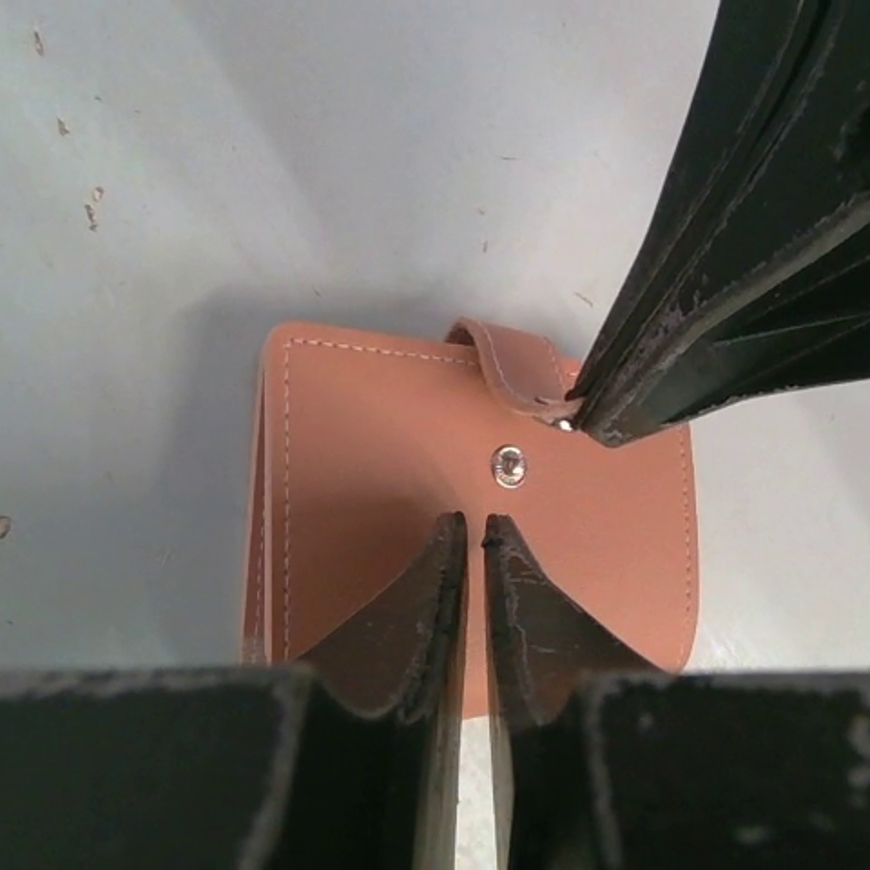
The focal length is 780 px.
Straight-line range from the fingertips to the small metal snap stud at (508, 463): 2cm.
